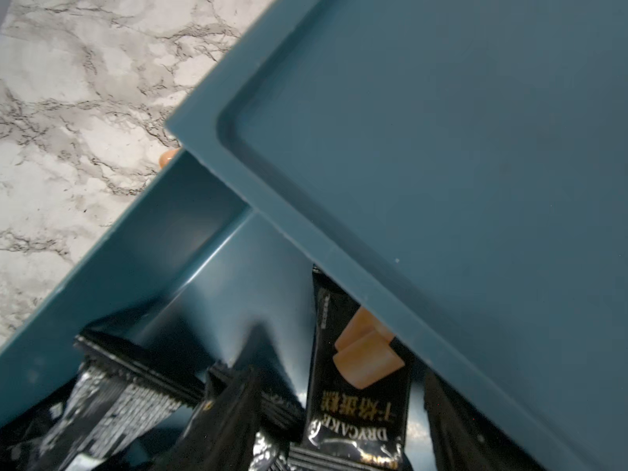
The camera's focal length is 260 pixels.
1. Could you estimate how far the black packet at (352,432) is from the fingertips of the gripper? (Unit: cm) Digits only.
2.1
